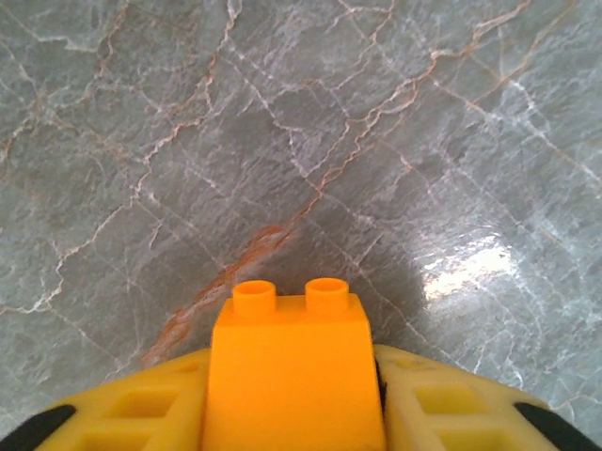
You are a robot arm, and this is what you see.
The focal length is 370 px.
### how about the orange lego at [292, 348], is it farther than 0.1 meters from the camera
No

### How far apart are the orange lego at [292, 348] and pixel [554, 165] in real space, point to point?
0.071 meters

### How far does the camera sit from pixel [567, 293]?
0.089 meters

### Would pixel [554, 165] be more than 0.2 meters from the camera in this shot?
No

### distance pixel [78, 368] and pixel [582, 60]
0.138 meters

